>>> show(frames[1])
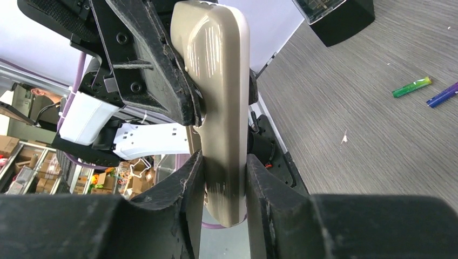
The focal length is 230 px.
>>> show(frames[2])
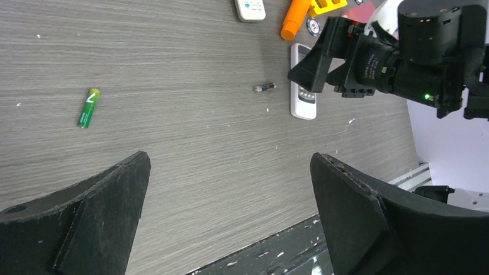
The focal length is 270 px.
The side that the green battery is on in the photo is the left.
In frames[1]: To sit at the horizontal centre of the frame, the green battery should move left.
